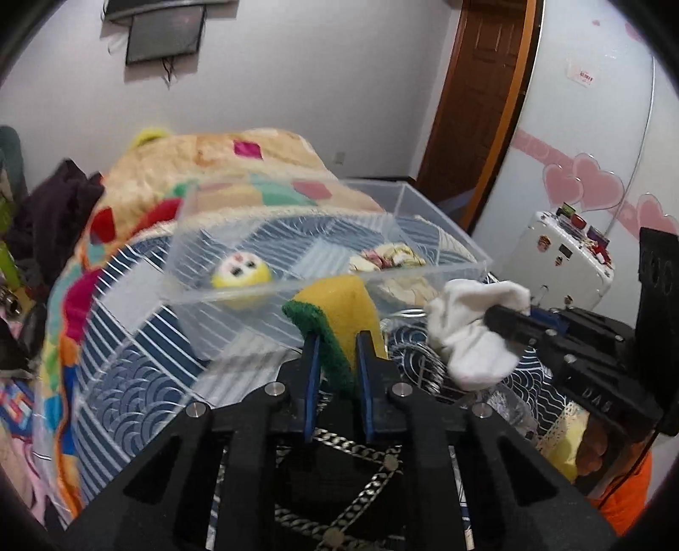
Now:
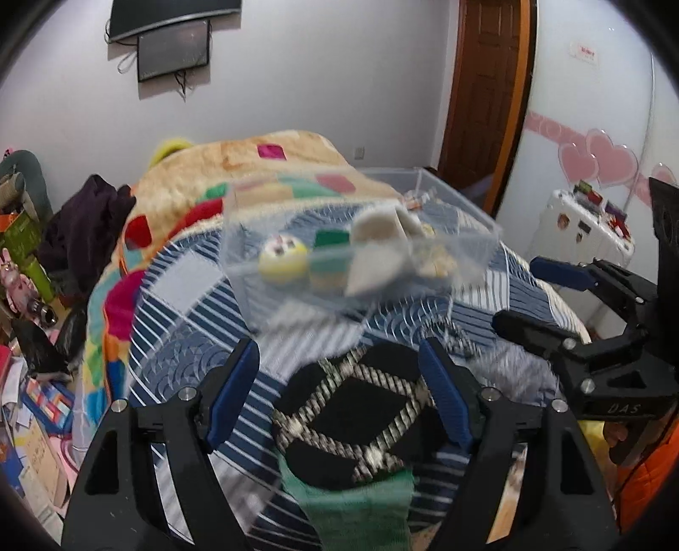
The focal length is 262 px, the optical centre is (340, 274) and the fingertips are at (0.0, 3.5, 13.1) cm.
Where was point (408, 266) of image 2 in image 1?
[383, 296]
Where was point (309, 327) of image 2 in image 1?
[267, 361]
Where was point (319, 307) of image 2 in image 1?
[279, 340]
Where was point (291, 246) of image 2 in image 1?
[251, 266]
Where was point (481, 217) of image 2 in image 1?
[465, 241]
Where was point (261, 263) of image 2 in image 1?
[214, 284]
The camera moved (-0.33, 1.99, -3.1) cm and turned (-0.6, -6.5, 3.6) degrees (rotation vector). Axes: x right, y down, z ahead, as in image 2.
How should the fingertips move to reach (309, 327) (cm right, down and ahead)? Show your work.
Match in image 1: (267, 361)
Lens distortion: too large to triangulate
Depth ≈ 21.5 cm
Right of the camera ≈ -2.6 cm
Down from the camera ≈ 4.5 cm
From the fingertips = (right, down, depth) − fingertips = (-2.6, 4.5, 21.5) − (0.0, 3.5, 13.1) = (-2.6, 1.0, 8.4) cm
Would the fingertips close on that exact spot? no
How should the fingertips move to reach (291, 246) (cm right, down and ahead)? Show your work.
Match in image 1: (251, 266)
Lens distortion: small
Corrected for the turn = (251, 266) rotated by (0.6, 6.5, -3.6) degrees = (283, 268)
Disparity in y = 268 − 246 = 22 px
Pixels from centre = 268 − 274 = -6 px
Depth = (focal length × move down − pixels from centre × move ahead) / disparity = (262 × 1.99 − (-6) × (-3.1)) / 22 = (521.38 − 18.6) / 22 = 502.78 / 22 = 22.9 cm
Right of the camera = (x − centre x) × depth / focal length = (291 − 340) × 22.9 / 262 = -4.3 cm
Down from the camera = (y − centre y) × depth / focal length = (246 − 274) × 22.9 / 262 = -2.4 cm
From the fingertips = (right, down, depth) − fingertips = (-4.3, -2.4, 22.9) − (0.0, 3.5, 13.1) = (-4.3, -5.9, 9.8) cm
Would the fingertips close on that exact spot? no
